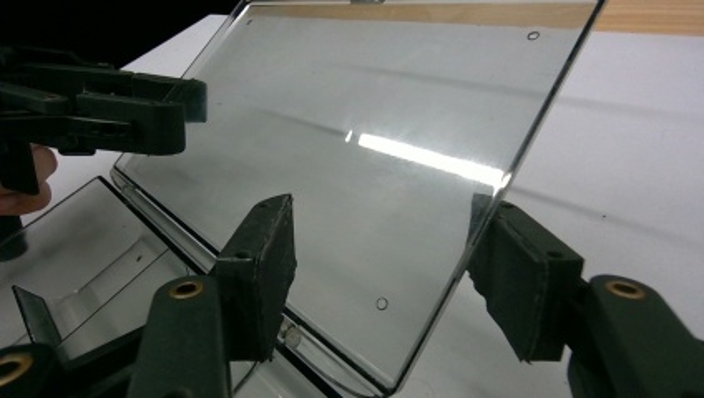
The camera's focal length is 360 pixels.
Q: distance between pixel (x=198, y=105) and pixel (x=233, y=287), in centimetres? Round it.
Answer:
17 centimetres
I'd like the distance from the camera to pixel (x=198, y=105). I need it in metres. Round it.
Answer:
0.21 metres
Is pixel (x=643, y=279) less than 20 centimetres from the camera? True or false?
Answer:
true
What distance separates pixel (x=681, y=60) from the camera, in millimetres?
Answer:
189 millimetres
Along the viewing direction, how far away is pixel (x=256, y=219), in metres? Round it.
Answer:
0.09 metres
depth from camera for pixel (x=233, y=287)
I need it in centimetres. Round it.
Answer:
7 centimetres
